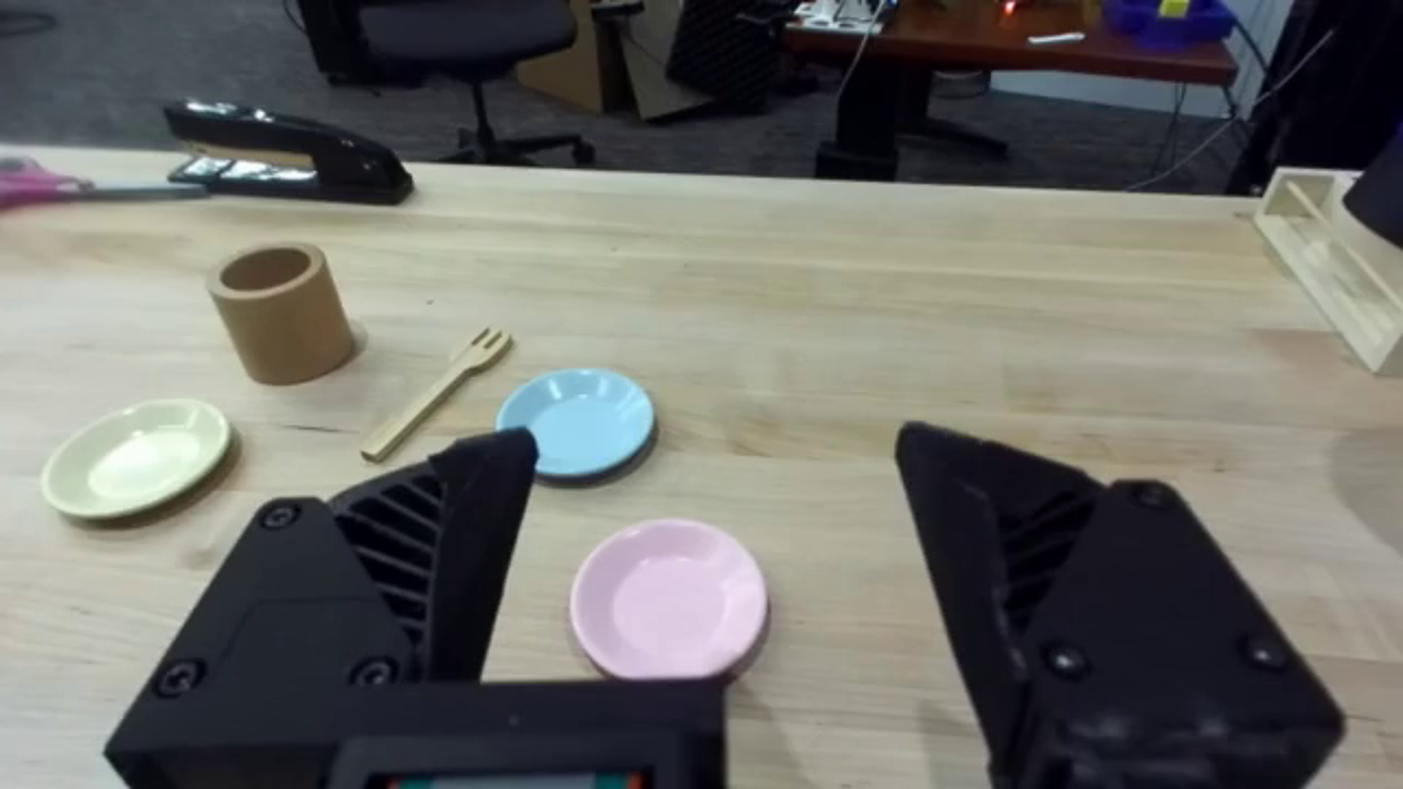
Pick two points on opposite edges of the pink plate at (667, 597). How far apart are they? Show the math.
Real size ≈ 7.9 cm
Opposite edges: (571, 599), (768, 599)
Apparent size = 768 - 571 = 197 px
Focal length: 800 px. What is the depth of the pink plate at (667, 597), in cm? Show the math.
Distance = focal length · real size / apparent size = 800 · 7.9 / 197 = 32.1 cm
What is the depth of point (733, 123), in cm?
288.9
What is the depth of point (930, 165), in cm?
252.5
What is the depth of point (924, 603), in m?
0.33
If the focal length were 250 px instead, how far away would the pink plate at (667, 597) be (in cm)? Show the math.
Distance = focal length · real size / apparent size = 250 · 7.9 / 197 = 10.0 cm
